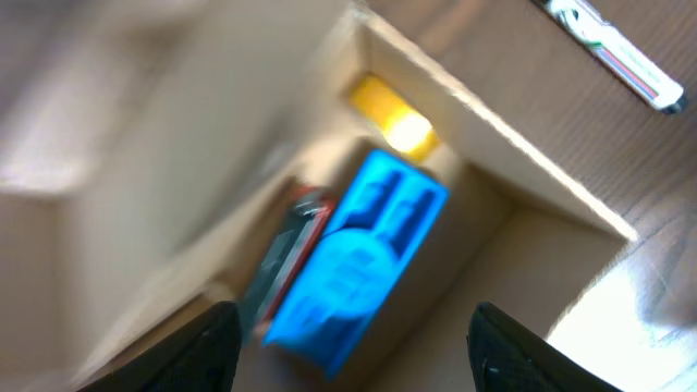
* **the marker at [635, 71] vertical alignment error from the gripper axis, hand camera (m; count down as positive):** -0.05
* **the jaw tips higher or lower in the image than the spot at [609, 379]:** higher
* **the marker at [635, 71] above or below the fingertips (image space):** above
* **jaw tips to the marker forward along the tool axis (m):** 0.14
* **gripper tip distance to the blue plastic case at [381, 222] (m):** 0.12
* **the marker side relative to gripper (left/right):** right
